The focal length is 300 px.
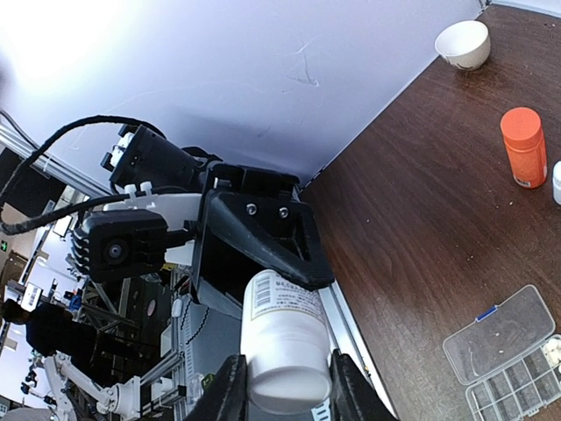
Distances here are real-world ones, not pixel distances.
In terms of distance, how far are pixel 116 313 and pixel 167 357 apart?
294.8cm

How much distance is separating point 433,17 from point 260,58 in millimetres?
437

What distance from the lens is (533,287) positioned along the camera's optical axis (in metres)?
0.257

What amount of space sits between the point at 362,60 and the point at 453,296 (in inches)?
20.45

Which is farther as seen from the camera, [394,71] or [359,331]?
[394,71]

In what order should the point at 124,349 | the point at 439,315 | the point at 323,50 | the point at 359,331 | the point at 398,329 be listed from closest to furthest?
the point at 439,315
the point at 398,329
the point at 359,331
the point at 323,50
the point at 124,349

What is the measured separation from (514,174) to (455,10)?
0.519m

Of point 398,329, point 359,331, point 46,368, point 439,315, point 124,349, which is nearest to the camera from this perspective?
point 439,315

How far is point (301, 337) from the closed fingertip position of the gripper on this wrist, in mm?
14

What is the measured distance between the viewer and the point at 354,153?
0.618 metres

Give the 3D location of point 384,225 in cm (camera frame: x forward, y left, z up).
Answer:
(47.6, -16.6, -2.9)

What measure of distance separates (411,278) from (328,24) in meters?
0.513

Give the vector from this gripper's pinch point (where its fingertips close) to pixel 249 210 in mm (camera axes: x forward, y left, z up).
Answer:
(72, 21, 54)

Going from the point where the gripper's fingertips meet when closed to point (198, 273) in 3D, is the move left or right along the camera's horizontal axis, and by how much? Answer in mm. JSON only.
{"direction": "left", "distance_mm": 54}

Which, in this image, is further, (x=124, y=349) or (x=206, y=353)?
(x=124, y=349)

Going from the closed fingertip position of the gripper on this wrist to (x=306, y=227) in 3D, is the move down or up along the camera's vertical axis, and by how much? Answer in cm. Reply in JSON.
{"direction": "up", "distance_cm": 4.4}

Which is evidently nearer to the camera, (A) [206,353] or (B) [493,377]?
(B) [493,377]

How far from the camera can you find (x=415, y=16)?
547mm

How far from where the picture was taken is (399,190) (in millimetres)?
485

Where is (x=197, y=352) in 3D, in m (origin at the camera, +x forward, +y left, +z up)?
(0.677, 0.221, -0.366)

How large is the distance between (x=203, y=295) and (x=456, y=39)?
0.635 m

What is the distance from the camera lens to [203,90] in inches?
22.37

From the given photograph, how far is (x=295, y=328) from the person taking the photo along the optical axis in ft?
0.304

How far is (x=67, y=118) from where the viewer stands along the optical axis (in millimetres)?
513

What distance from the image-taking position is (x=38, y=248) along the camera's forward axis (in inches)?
113.97

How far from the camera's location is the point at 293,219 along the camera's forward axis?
0.177 m

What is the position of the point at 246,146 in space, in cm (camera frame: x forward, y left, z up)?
(66.3, 8.6, 13.9)
